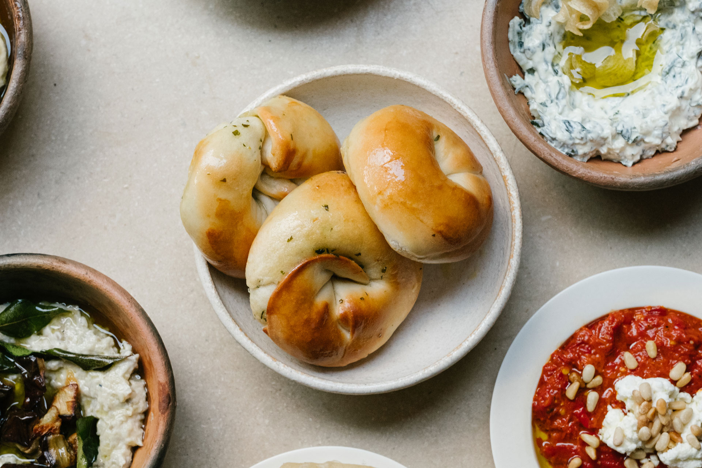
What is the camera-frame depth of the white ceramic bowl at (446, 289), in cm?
79.6
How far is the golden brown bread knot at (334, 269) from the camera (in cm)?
75.6
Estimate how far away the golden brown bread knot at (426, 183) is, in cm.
74.6
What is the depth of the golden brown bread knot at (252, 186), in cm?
75.7
